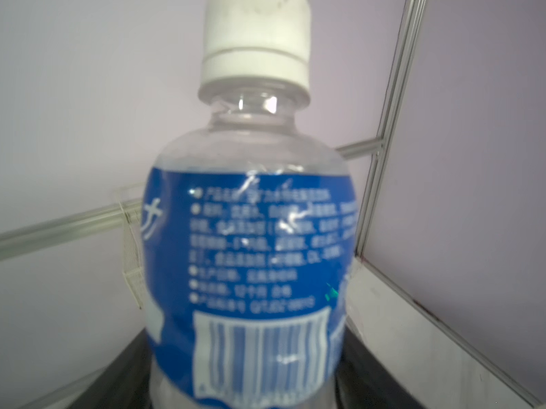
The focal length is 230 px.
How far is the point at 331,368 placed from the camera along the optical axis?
7.2 cm

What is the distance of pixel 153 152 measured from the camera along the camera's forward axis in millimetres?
400

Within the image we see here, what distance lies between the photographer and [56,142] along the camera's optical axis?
32.1cm

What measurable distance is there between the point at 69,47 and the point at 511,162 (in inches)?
31.55

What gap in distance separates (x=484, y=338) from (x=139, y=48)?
970 mm

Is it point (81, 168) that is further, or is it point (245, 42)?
point (81, 168)

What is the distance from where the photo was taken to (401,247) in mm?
783

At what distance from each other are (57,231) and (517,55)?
0.875 meters

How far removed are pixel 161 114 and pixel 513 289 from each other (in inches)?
32.16

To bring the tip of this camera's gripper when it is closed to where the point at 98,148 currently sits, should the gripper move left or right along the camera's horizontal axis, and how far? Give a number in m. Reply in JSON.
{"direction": "left", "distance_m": 0.281}

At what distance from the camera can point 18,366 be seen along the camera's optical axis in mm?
432

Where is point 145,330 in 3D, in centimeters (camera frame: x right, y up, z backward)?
(-4.5, -4.1, -7.7)

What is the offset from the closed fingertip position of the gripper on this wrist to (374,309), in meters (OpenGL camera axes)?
(0.299, -0.234, -0.614)

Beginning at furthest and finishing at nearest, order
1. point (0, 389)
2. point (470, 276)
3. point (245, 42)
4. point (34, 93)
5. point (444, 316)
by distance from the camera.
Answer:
point (444, 316) > point (470, 276) > point (0, 389) > point (34, 93) > point (245, 42)

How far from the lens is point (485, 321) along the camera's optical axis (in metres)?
0.643

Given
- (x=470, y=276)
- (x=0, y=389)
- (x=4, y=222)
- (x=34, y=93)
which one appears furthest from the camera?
(x=470, y=276)

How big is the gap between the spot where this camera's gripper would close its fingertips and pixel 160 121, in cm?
39.6

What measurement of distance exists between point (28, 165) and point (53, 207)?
0.073 metres

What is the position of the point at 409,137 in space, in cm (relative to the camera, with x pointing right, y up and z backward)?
(36.4, 17.0, -66.7)

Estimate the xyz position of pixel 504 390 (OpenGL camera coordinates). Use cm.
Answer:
(49.2, -37.4, -56.2)

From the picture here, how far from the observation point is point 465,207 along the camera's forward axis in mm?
605

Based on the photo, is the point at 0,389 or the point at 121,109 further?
the point at 0,389

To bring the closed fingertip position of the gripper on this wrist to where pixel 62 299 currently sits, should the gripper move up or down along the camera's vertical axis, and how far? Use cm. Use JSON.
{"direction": "down", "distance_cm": 13.1}

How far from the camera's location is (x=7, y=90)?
0.890 feet

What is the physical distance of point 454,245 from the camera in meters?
0.651

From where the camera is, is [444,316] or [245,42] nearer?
[245,42]

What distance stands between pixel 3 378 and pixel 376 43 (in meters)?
1.075
